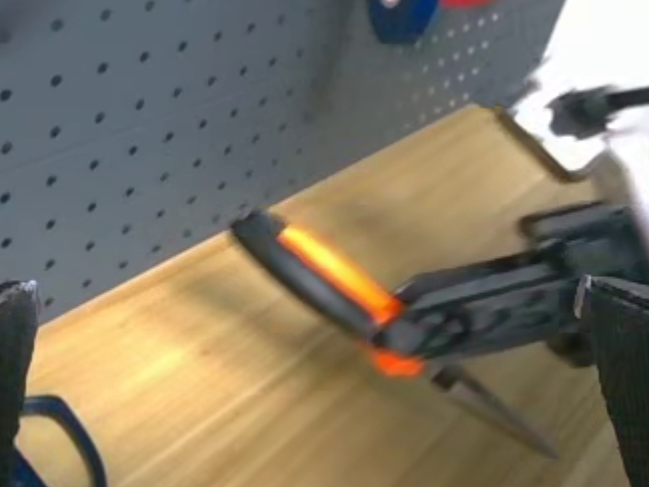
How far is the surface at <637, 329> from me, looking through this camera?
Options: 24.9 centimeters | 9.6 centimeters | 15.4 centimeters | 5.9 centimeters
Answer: 9.6 centimeters
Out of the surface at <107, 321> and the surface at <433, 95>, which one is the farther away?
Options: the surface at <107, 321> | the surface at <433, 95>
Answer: the surface at <433, 95>
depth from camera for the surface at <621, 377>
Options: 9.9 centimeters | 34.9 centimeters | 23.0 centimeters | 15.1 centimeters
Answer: 9.9 centimeters
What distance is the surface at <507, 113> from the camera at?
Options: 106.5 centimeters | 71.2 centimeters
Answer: 71.2 centimeters
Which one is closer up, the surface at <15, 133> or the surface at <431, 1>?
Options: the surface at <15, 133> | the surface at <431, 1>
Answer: the surface at <15, 133>
